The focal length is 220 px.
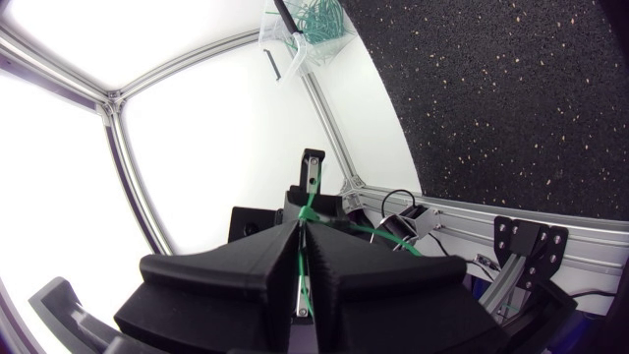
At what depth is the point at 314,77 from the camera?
2.603ft

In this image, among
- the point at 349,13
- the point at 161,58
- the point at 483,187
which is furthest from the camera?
the point at 161,58

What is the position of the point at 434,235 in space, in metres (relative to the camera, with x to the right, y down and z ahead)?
(0.356, 0.192, 0.520)

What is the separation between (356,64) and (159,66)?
26.99 inches

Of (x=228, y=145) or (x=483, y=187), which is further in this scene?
(x=228, y=145)

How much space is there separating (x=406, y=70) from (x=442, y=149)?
174 millimetres

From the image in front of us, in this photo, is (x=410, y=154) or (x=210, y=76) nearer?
(x=410, y=154)

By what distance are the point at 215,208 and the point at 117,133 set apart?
0.484 metres

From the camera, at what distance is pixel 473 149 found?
312 millimetres

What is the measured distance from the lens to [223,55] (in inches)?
28.91

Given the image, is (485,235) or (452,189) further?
(452,189)

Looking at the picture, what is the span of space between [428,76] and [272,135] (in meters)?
0.567

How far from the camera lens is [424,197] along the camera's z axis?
0.491m

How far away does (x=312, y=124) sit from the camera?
82.9cm

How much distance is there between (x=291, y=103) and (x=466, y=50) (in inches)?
25.23

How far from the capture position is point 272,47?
776 millimetres

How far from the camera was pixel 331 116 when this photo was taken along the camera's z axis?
2.665 feet

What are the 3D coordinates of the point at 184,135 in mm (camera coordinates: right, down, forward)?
(-429, -109, 706)

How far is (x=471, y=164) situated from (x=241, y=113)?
70.9 centimetres

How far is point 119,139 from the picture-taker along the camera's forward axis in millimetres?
606

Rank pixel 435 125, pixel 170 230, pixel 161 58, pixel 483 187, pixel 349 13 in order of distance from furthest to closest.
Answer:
pixel 170 230, pixel 161 58, pixel 349 13, pixel 435 125, pixel 483 187

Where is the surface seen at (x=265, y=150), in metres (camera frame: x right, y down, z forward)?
(-0.140, -0.053, 0.785)

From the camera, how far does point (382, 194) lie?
2.147 ft
